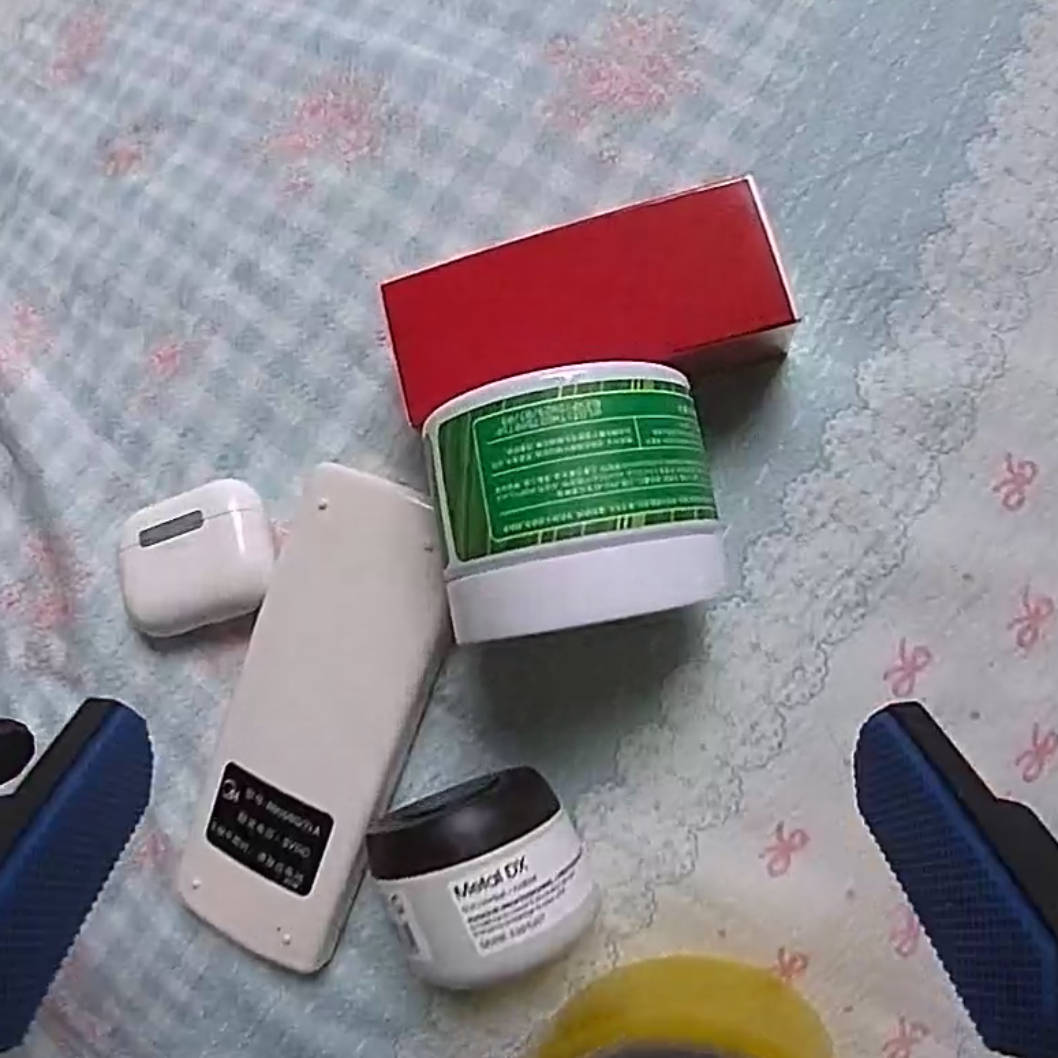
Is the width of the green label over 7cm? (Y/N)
N
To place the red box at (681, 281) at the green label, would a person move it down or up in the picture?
Down
